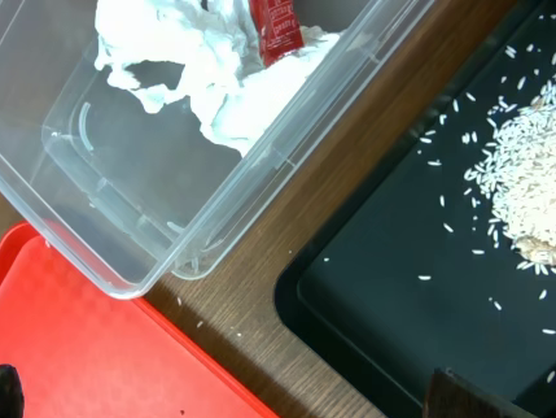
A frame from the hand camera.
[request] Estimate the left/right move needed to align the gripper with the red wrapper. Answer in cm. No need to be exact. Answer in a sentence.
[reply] Laterally, the red wrapper lies away from the gripper tips by 3 cm right.
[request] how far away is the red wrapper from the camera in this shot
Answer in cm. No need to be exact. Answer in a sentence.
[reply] In this image, the depth of the red wrapper is roughly 26 cm.
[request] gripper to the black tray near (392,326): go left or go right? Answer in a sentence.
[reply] To line up with the black tray, the gripper must shift right.
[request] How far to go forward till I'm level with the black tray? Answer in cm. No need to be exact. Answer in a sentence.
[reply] The forward distance from the fingertips along the tool axis to the black tray is 16 cm.
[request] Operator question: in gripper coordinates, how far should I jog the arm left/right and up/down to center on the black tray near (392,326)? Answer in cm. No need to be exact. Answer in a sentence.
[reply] In the end effector's frame, pointing the fingers straight at the black tray near (392,326) calls for a shift of 11 cm right and 10 cm down.
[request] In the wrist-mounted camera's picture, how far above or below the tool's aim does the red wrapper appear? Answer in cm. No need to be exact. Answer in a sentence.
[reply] The up/down move of the end effector in its own frame that lines it up with the red wrapper is 8 cm up.
